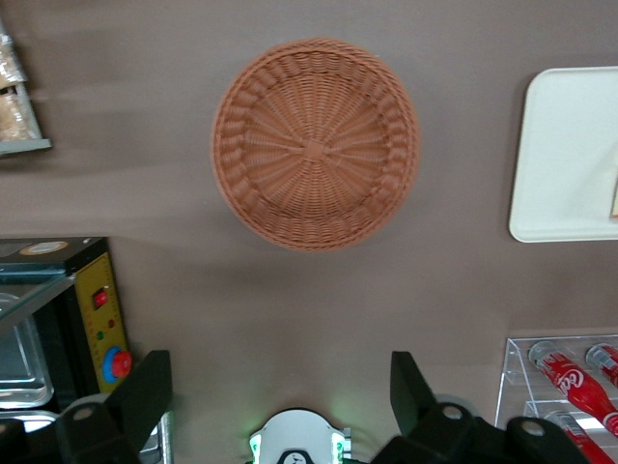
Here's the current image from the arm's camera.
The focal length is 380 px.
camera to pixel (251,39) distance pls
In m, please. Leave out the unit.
0.534

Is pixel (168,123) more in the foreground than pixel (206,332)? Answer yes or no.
Yes.

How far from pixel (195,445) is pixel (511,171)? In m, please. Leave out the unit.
0.781

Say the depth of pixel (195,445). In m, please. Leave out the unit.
0.757

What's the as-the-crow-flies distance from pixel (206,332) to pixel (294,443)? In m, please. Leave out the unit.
0.249

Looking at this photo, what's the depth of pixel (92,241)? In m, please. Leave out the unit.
0.593

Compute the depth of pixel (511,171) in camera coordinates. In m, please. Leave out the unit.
0.592

